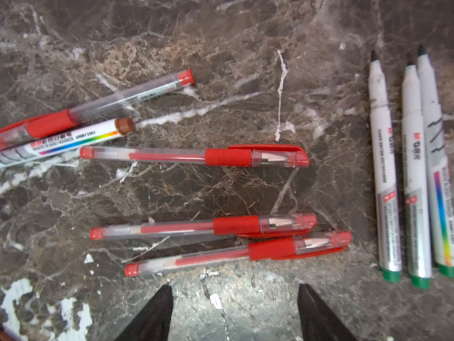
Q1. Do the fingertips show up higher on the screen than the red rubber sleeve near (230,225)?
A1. no

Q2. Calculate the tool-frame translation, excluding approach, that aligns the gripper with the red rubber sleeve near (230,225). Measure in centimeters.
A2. 0.0 left; 0.3 up

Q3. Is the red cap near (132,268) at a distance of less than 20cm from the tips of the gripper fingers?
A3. yes

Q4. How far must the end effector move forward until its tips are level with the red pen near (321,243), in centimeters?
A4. 2.6

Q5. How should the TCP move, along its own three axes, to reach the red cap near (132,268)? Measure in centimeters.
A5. 6.7 left; 2.6 down; 2.7 forward

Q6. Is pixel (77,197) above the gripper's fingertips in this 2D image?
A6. yes

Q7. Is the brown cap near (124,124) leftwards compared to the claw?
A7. yes

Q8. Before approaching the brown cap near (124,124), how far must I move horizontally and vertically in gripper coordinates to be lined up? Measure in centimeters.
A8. 6.9 left; 5.6 up

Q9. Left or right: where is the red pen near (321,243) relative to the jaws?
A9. right

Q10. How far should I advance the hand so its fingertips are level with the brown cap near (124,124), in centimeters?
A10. 6.2

